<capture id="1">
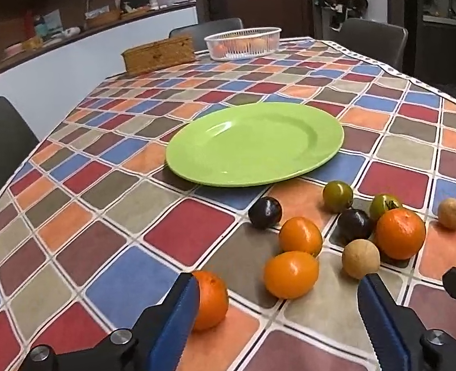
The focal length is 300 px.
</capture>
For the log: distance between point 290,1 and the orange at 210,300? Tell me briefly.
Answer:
I get 263.1 cm.
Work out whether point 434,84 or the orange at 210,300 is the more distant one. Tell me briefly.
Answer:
Point 434,84 is further.
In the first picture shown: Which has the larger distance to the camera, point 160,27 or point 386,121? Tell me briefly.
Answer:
I think point 160,27.
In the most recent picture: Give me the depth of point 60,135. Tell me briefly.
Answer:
It's about 62.3 cm away.
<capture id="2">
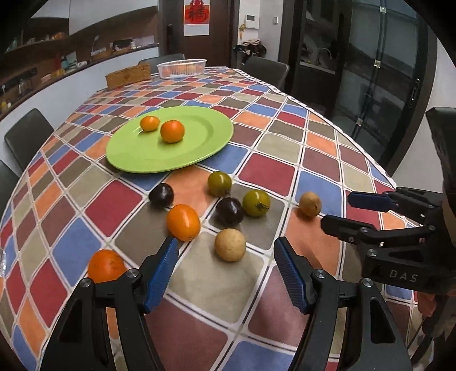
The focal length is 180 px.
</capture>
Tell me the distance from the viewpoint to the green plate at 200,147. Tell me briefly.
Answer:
The green plate at 200,147 sits about 24.8 cm away.
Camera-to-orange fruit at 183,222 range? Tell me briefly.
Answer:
It's about 14.9 cm away.
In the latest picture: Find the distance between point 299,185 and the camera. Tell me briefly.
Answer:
It's 21.9 cm away.
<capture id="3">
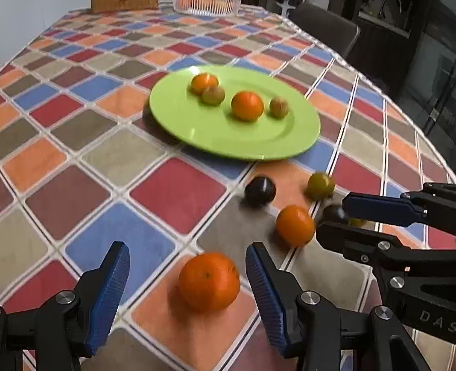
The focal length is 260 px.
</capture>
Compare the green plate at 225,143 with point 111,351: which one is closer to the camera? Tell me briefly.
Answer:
Point 111,351 sits closer.
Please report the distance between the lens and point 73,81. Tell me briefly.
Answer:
Its depth is about 35.4 cm.
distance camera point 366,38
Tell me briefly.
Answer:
179.3 cm, roughly.
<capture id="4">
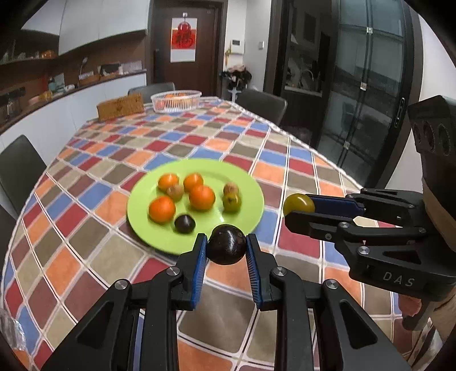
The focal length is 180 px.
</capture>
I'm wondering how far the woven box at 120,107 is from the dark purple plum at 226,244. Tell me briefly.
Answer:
Estimated: 91.8 cm.
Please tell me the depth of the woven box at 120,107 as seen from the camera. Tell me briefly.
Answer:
The depth is 68.9 cm.
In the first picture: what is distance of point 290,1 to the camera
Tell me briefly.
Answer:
Looks like 218.4 cm.
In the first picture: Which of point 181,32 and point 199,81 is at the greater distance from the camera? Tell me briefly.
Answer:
Farther: point 181,32
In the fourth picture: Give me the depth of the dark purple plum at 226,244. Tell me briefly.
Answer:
Around 10.7 cm.
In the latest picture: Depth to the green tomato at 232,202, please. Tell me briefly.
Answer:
It's about 25.7 cm away.
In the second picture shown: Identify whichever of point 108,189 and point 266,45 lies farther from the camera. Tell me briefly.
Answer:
The farther one is point 266,45.
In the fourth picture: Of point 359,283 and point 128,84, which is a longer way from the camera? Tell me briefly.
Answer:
point 128,84
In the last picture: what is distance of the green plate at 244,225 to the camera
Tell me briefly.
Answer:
Approximately 23.7 cm.
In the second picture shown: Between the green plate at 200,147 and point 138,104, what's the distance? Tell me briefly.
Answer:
Somewhere around 35.2 cm.
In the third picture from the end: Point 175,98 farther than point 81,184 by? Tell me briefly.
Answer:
The gap is 24.2 cm.
